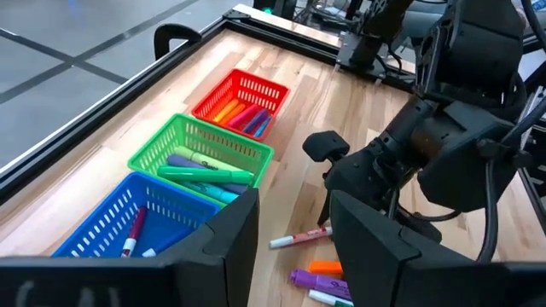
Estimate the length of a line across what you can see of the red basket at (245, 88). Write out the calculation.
True size ~ 12.8 cm
Edge pixels: (211, 91), (276, 115)
Apparent size = sqrt((276 - 211)**2 + (115 - 91)**2) = 69 px
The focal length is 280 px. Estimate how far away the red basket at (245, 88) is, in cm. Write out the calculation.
Depth = focal length * true size / apparent size = 280 * 12.8 / 69 = 51.9 cm
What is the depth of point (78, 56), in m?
1.890
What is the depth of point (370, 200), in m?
0.270
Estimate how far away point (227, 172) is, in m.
0.368
